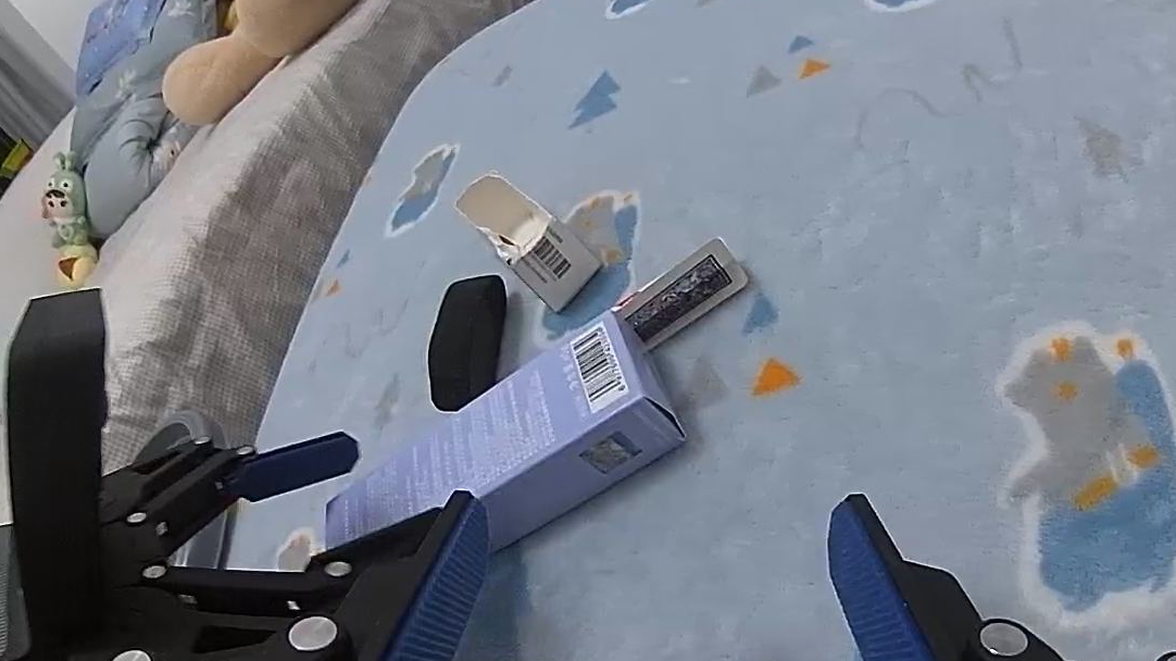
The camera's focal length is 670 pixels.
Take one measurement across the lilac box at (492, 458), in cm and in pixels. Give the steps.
True span ≈ 5.0 cm
Edges: (463, 409), (535, 529)
Span in the image = √((535 - 463)² + (529 - 409)²) = 140 px
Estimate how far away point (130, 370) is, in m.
0.526
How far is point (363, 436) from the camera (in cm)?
31.7
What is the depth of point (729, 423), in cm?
21.8
